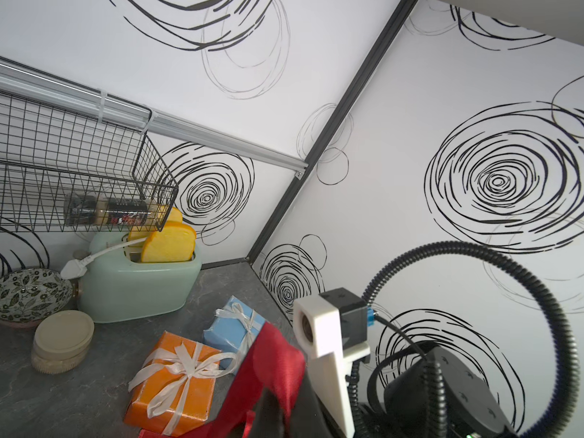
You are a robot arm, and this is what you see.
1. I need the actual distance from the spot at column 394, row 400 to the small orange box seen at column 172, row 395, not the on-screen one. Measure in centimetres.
roughly 40.6 cm
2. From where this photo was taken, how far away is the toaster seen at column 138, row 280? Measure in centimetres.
The depth is 49.3 cm.
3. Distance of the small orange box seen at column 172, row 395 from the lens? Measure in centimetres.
About 42.8 cm.
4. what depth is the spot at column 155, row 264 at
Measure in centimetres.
51.3 cm or so.
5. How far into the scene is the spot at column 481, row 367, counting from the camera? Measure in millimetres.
Depth: 578 mm.
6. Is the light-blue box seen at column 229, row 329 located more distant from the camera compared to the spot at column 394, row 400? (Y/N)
Y
